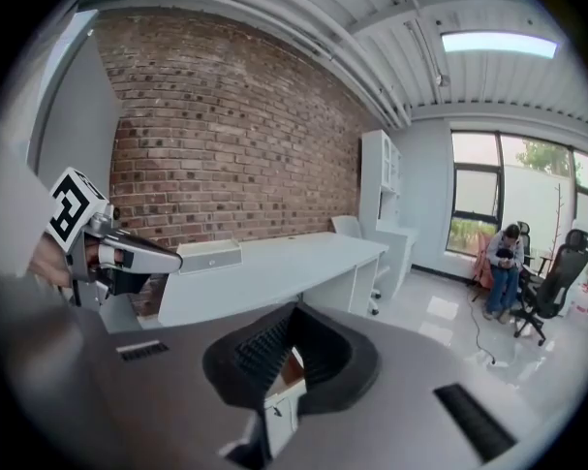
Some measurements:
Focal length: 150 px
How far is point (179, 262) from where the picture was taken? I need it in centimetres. It's about 17.0 cm away.
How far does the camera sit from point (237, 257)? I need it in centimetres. Its depth is about 57.2 cm.
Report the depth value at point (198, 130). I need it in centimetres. Estimated at 63.2 cm.
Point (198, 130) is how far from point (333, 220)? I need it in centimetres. About 129.9 cm, straight-line.
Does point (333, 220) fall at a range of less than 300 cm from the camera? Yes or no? Yes
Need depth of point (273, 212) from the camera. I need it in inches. About 41.3 in from the camera.
